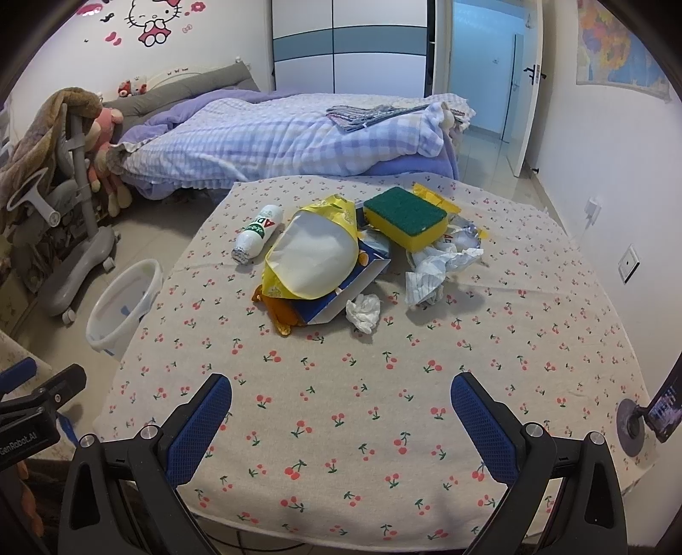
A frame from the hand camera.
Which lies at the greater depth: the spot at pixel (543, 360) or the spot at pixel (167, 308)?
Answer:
the spot at pixel (167, 308)
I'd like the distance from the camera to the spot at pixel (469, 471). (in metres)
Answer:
0.162m
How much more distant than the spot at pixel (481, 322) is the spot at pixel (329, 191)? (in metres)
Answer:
0.205m
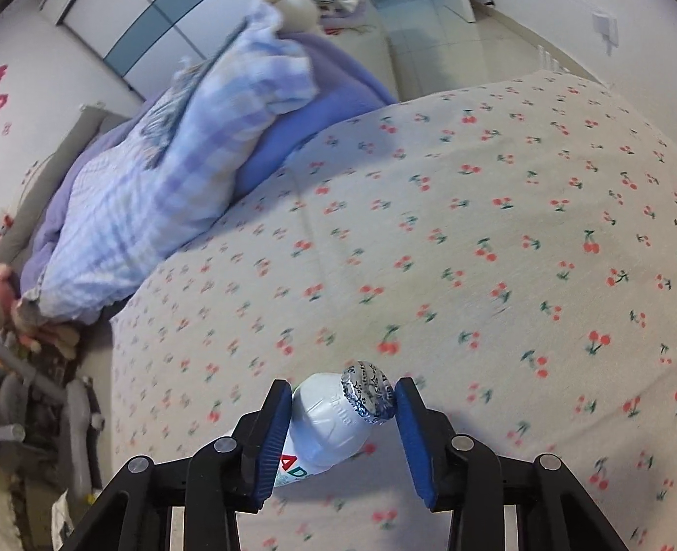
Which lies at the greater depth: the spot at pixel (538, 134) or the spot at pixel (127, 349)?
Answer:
the spot at pixel (127, 349)
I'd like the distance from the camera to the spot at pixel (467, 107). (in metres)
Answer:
0.240m
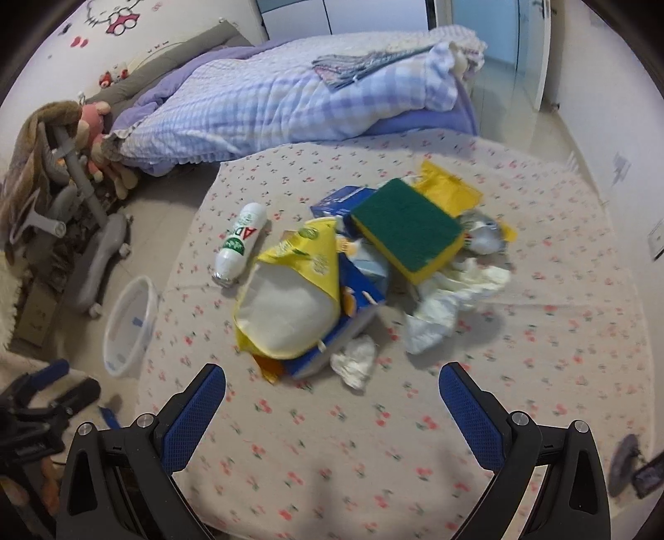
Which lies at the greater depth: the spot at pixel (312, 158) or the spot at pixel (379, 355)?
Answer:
the spot at pixel (312, 158)
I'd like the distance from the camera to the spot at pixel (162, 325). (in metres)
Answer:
0.304m
